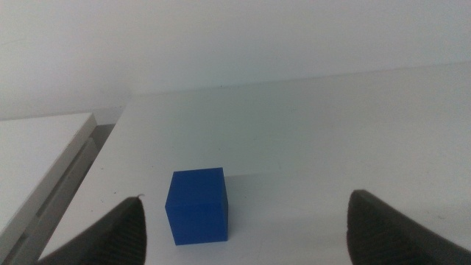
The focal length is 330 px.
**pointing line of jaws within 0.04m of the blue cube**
No

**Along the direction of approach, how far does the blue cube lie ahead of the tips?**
Approx. 0.152m

